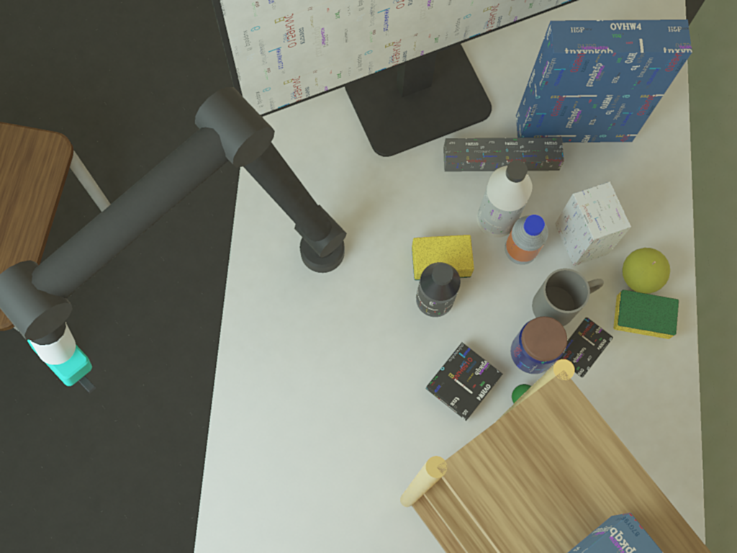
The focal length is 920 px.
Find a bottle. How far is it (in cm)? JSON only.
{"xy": [504, 199], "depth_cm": 137.3}
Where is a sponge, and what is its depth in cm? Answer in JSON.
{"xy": [443, 253], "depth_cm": 146.0}
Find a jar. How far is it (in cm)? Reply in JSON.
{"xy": [538, 345], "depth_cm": 135.5}
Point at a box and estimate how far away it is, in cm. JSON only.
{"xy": [592, 223], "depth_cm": 138.2}
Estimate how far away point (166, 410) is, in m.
2.253
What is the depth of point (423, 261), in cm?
145.5
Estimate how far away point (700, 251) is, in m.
2.239
